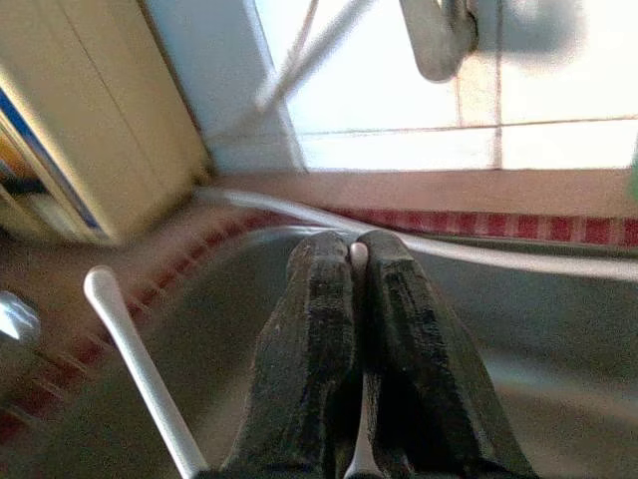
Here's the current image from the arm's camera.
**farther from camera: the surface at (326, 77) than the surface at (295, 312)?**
yes

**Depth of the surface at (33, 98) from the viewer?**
11.3 in

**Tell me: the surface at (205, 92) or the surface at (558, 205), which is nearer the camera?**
the surface at (558, 205)

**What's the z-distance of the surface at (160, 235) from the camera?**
14.8 in

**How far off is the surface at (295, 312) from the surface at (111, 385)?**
11.0 in

